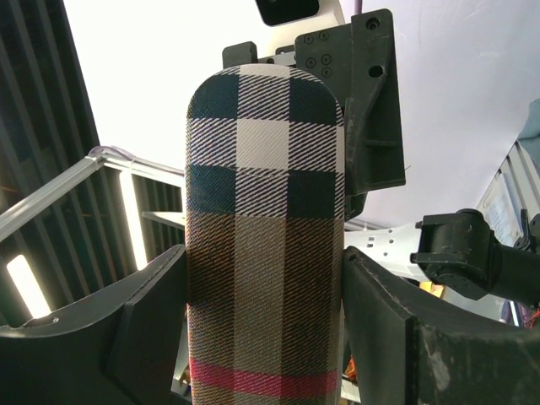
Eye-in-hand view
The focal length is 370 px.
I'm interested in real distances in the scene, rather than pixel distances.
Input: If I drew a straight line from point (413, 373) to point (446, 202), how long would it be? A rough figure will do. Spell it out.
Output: Seventy-six centimetres.
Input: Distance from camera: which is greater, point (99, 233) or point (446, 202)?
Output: Point (99, 233).
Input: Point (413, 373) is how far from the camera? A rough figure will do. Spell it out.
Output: Seven centimetres.
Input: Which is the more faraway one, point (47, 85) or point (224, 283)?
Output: Point (47, 85).
